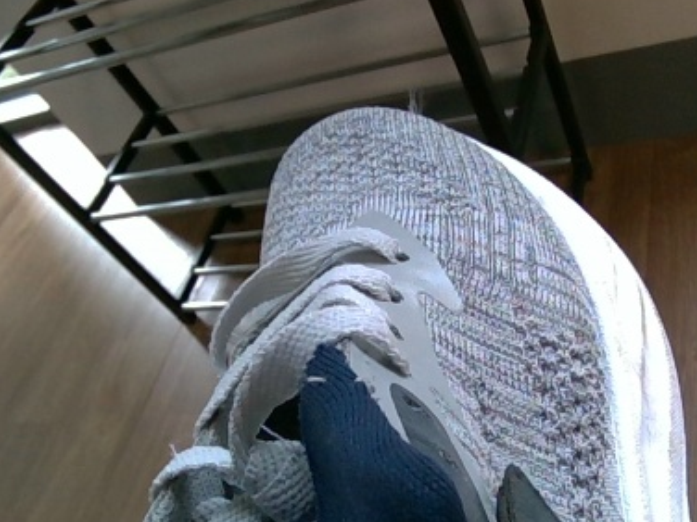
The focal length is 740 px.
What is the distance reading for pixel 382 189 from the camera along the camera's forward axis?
0.165m

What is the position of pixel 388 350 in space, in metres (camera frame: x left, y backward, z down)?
(-0.005, -0.091, 0.011)

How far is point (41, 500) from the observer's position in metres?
0.998

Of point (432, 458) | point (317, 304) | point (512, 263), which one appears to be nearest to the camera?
point (432, 458)

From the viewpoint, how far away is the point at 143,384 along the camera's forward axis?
1.070 meters

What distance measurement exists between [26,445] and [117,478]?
215 millimetres

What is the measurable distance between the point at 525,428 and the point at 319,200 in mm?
78

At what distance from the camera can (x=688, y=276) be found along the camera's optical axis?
0.687 metres

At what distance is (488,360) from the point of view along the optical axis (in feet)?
0.408

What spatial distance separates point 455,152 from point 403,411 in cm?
10.1

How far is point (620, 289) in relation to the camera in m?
0.152

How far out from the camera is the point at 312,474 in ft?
0.281

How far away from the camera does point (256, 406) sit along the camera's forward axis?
0.315ft

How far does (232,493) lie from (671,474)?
3.34 inches

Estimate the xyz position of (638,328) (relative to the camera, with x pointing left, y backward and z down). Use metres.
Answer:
(-0.061, -0.149, 0.014)

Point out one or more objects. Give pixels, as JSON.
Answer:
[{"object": "shoe rack", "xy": [262, 39]}]

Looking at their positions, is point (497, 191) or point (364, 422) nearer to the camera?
point (364, 422)

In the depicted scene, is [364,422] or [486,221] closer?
[364,422]
